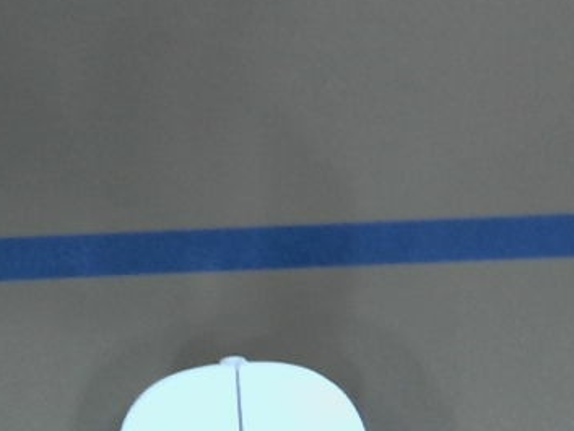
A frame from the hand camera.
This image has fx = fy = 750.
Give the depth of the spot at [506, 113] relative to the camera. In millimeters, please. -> Approximately 171 mm.
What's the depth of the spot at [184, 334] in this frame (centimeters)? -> Around 17.3 cm.
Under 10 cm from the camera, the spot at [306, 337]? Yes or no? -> No
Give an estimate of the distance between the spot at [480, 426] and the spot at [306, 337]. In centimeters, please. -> I'd say 4.7 cm.
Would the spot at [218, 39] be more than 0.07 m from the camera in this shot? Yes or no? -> Yes
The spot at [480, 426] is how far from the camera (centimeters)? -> 18.4 cm from the camera.
